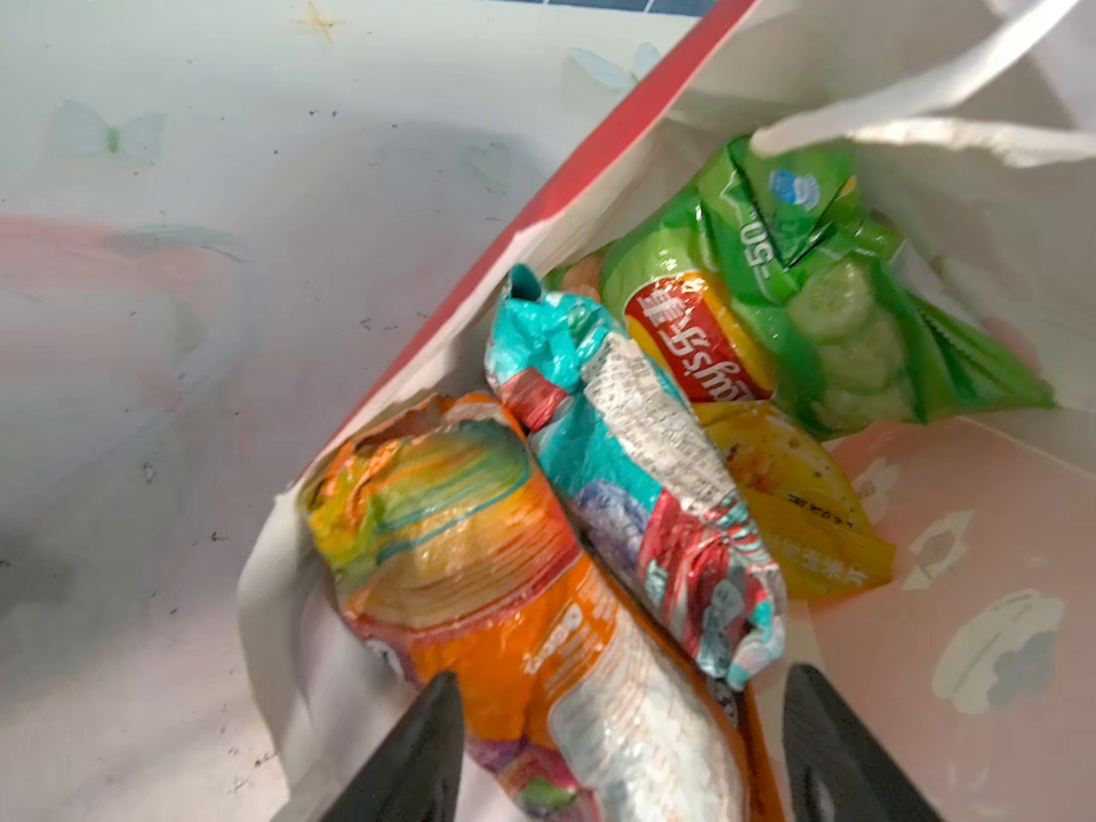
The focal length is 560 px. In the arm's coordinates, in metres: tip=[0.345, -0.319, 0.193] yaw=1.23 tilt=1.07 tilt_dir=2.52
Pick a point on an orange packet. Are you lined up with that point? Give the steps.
Orange packet: at (466, 558)
Where the gripper would land if lowered vertically: (553, 701)
Gap right in the image ≈ -0.022 m
Gap up in the image ≈ 0.024 m
Image right, in the arm's axes = (cos(yaw), sin(yaw)) = (cos(1.23), sin(1.23)) = (0.334, 0.942)
Image up, in the arm's axes = (-sin(yaw), cos(yaw)) = (-0.942, 0.334)
Move = gap right * image right + gap up * image up = -0.022 * (0.334, 0.942) + 0.024 * (-0.942, 0.334) = (-0.030, -0.013) m
Goal = tip + move = (0.345, -0.319) + (-0.030, -0.013) = (0.315, -0.332) m
Length of the move = sqrt((-0.030)^2 + (-0.013)^2) = 0.033 m
Lined up (within 0.02 m)? 0.033 >= 0.02, so no
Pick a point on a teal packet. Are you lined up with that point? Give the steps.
Teal packet: at (623, 445)
Where the gripper would land if lowered vertically: (553, 701)
Gap right in the image ≈ 0.016 m
Gap up in the image ≈ 0.056 m
Image right, in the arm's axes = (cos(yaw), sin(yaw)) = (cos(1.23), sin(1.23)) = (0.334, 0.942)
Image up, in the arm's axes = (-sin(yaw), cos(yaw)) = (-0.942, 0.334)
Move = gap right * image right + gap up * image up = 0.016 * (0.334, 0.942) + 0.056 * (-0.942, 0.334) = (-0.047, 0.034) m
Goal = tip + move = (0.345, -0.319) + (-0.047, 0.034) = (0.298, -0.285) m
Length of the move = sqrt((-0.047)^2 + 0.034^2) = 0.058 m
Lined up (within 0.02 m)? 0.058 >= 0.02, so no
